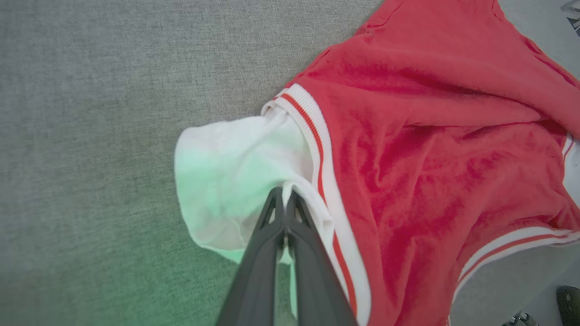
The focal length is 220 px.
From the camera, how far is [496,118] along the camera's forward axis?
17.4 centimetres

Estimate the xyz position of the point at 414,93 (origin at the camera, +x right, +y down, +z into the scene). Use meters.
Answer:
(0.097, -0.049, 0.170)

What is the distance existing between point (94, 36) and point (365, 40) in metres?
0.177

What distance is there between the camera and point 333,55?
0.496ft

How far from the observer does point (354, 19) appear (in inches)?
6.84

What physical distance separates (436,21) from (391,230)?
0.198 meters

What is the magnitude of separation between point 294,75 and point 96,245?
14.3 cm

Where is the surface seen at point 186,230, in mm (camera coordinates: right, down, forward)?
(-52, 37, 112)

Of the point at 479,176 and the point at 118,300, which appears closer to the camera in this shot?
the point at 118,300

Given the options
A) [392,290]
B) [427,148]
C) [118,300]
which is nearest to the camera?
[118,300]

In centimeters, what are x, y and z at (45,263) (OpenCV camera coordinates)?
(-11.3, 4.9, 9.5)

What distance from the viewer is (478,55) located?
21.0 centimetres

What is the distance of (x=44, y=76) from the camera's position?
11.4 cm

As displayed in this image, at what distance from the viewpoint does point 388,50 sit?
0.158 metres

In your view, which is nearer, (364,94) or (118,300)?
(118,300)

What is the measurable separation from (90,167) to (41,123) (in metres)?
0.036

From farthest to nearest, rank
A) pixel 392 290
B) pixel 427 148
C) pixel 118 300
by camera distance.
pixel 427 148
pixel 392 290
pixel 118 300

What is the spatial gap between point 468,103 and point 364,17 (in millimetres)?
109

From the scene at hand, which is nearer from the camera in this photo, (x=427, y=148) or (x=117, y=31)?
(x=117, y=31)

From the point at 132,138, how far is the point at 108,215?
0.040 m

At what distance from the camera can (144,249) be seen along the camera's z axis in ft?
0.348

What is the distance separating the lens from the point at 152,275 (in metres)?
0.105

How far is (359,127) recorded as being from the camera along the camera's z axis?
147 mm
